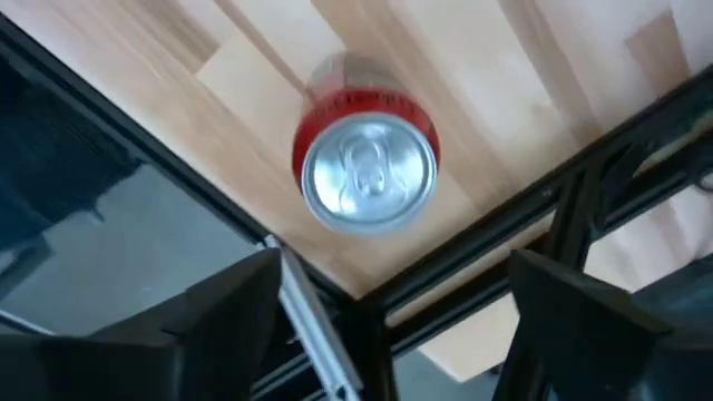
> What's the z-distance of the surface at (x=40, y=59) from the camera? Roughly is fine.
23cm
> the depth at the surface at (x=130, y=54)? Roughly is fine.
23cm
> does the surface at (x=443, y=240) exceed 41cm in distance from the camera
Nope
